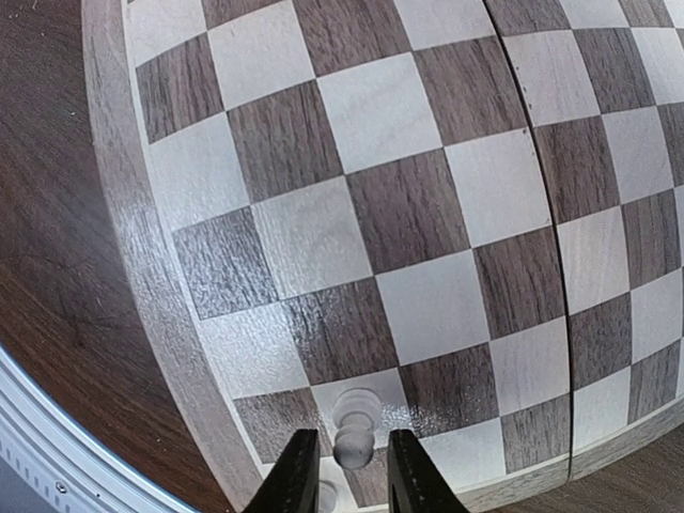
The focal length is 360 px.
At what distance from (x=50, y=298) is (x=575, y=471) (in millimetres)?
262

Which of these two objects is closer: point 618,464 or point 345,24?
point 345,24

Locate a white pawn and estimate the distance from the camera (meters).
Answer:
(354, 446), 0.086 meters

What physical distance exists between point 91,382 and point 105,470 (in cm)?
6.8

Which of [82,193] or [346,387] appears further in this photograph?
[82,193]

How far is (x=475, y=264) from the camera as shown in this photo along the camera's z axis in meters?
0.103

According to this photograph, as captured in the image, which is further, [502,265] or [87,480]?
[87,480]

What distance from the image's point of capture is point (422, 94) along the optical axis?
0.318 feet

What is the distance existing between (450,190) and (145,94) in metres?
0.105

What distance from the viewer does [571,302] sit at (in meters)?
0.103

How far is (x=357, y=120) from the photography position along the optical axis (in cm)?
10.0

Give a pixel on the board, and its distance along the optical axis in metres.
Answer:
[406,214], 0.103 metres

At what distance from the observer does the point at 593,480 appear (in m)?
0.140

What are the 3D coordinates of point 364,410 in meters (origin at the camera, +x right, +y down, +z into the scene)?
(0.006, 0.050, 0.108)

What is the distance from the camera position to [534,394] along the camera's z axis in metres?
0.108

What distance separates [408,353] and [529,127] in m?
0.079

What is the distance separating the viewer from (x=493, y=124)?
97 mm

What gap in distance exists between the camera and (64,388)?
0.154 m

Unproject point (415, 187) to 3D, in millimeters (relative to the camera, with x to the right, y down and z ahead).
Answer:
(19, -19, 101)
